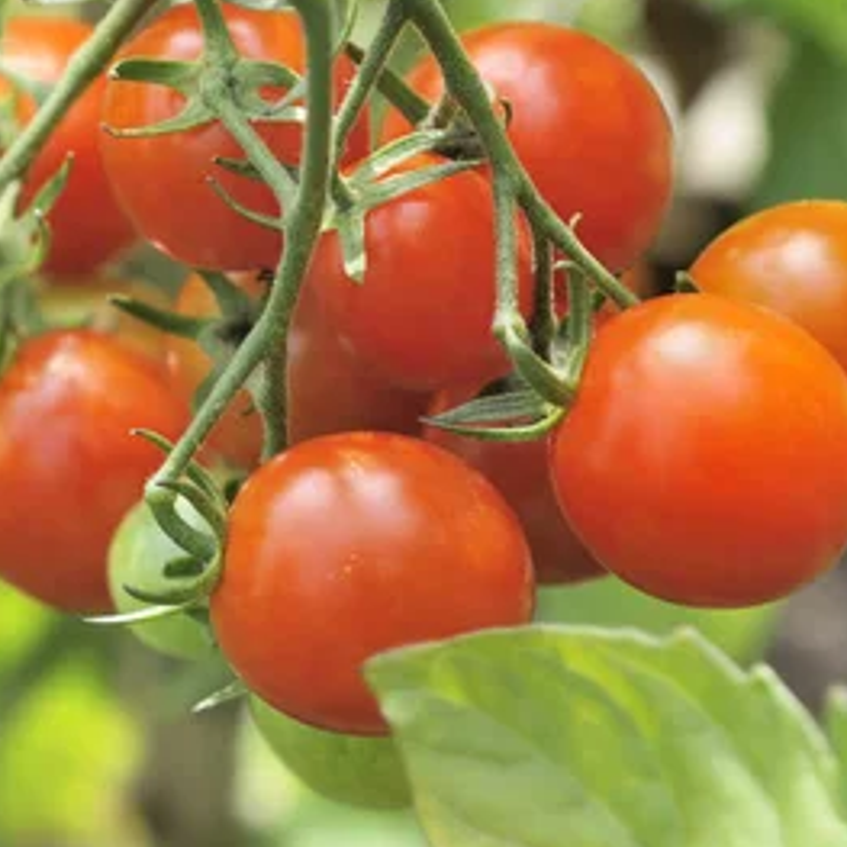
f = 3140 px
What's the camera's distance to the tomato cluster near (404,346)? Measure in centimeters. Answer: 30.6cm
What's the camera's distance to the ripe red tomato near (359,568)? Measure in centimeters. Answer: 29.7cm
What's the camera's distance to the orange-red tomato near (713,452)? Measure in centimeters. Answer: 29.0cm
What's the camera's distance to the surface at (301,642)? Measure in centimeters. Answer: 29.9cm
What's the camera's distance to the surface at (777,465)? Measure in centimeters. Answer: 29.0cm
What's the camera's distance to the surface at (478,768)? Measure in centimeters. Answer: 32.1cm
